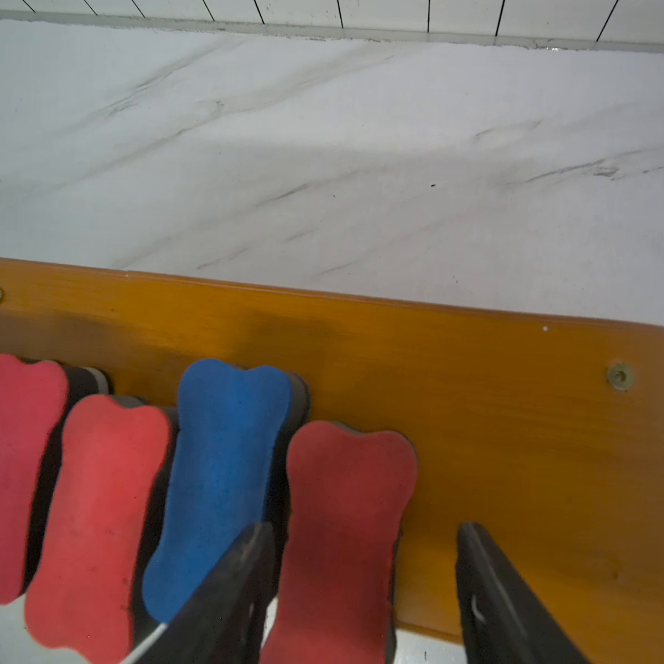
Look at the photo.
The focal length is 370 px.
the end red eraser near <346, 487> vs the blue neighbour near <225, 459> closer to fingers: the end red eraser
